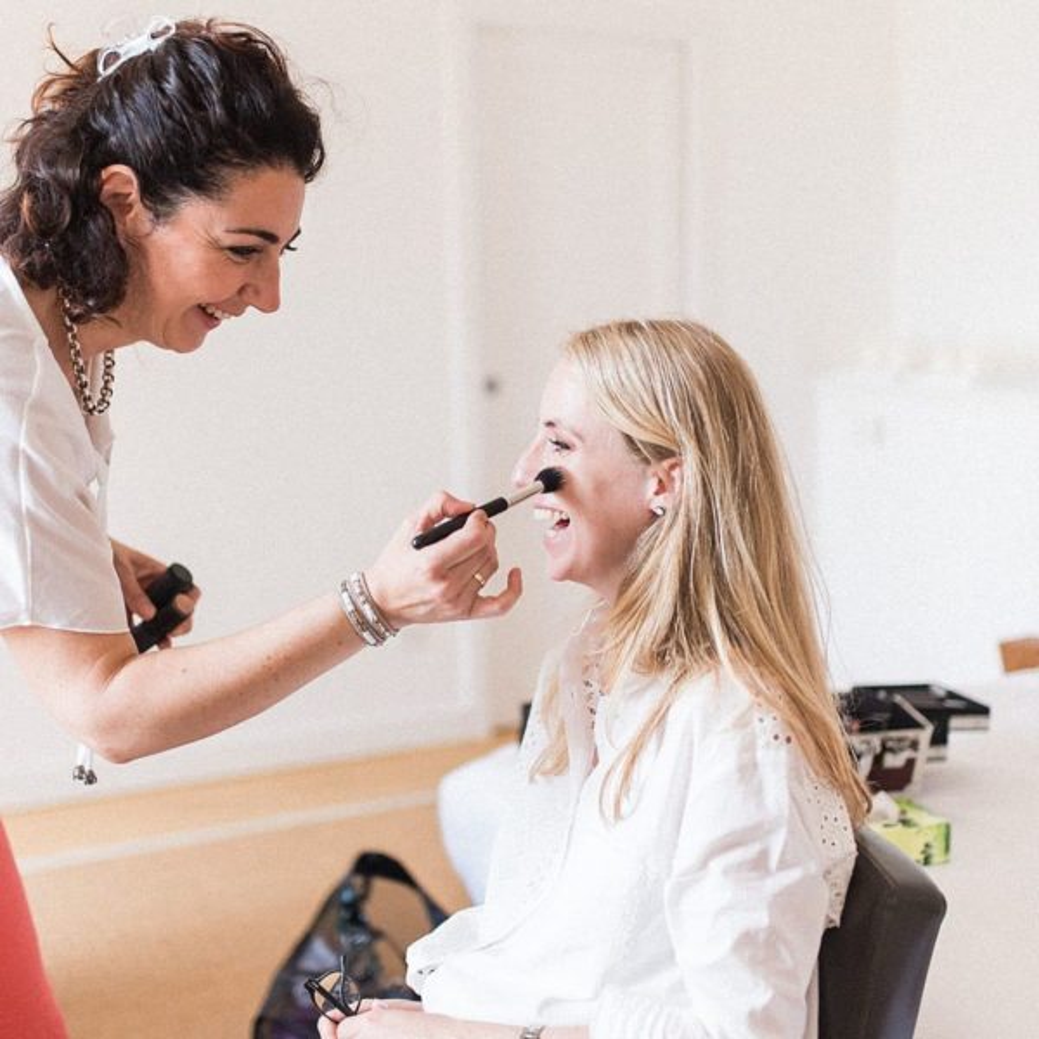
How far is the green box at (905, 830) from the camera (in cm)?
146.9
